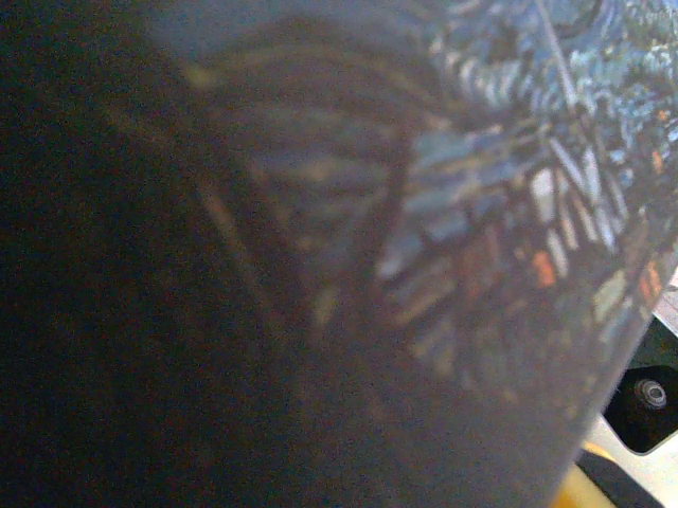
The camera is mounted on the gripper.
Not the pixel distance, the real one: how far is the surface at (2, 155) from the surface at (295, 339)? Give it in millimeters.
About 28 mm

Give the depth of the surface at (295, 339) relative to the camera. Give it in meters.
About 0.038 m

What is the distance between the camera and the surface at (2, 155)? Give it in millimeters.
About 32 mm

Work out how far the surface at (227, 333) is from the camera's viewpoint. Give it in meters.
About 0.036 m

